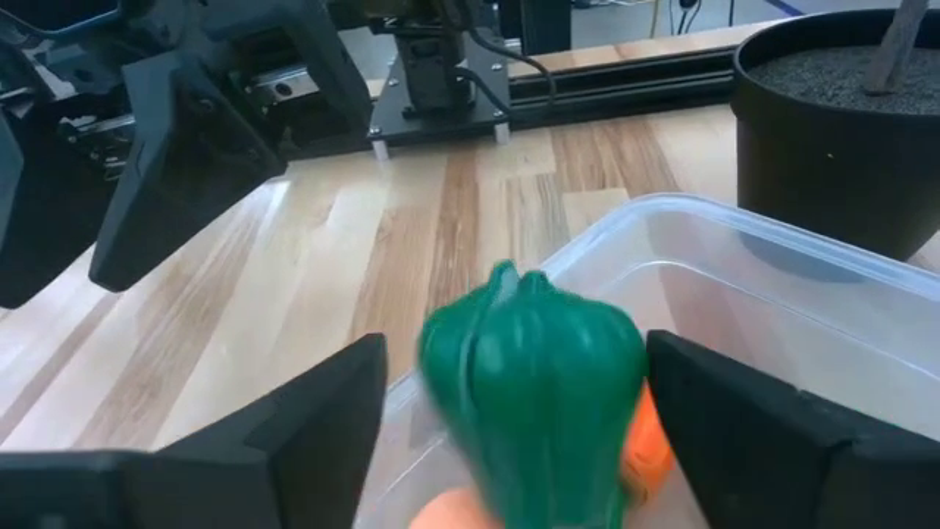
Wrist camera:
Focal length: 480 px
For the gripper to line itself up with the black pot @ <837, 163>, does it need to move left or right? right
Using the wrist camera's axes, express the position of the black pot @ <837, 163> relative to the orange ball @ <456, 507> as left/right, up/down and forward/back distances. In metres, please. right by 0.153 m, up by 0.102 m and forward by 0.074 m
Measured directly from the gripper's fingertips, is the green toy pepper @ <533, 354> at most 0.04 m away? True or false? true
